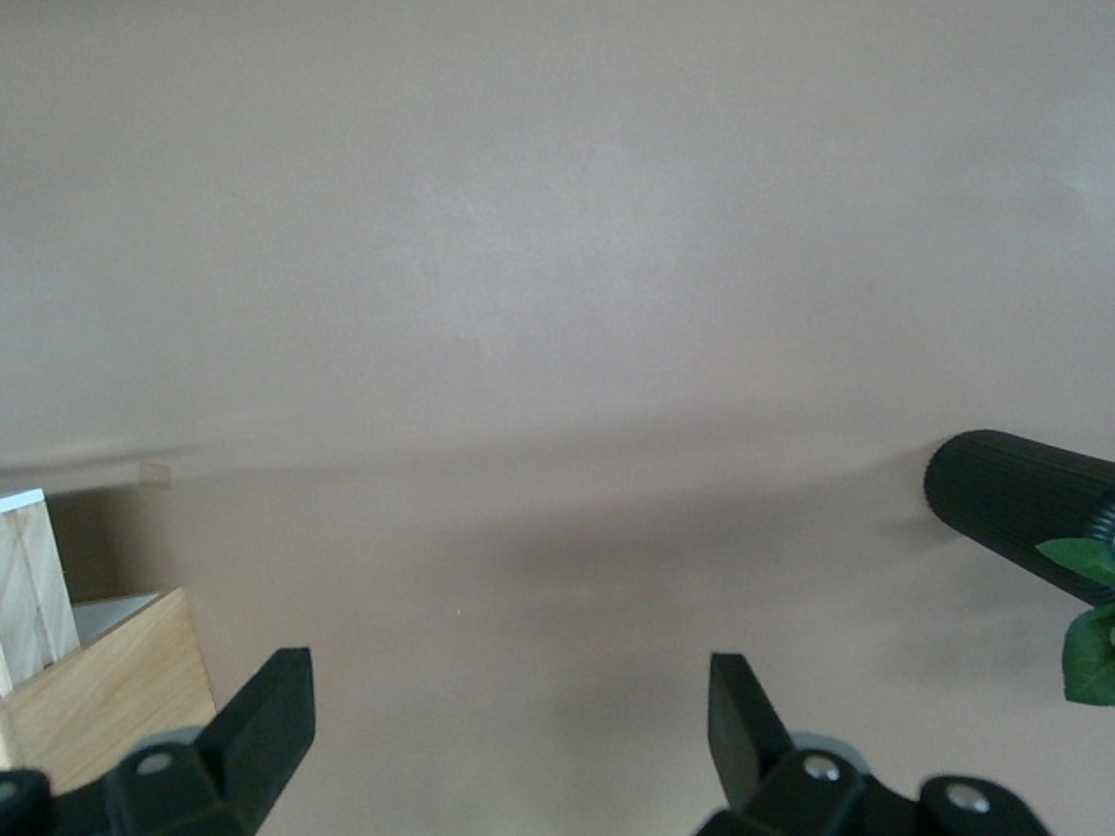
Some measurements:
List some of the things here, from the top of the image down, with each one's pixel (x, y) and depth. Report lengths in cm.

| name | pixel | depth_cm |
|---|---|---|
| black ribbed cylinder | [1011, 495] | 49.6 |
| wooden box | [138, 673] | 54.9 |

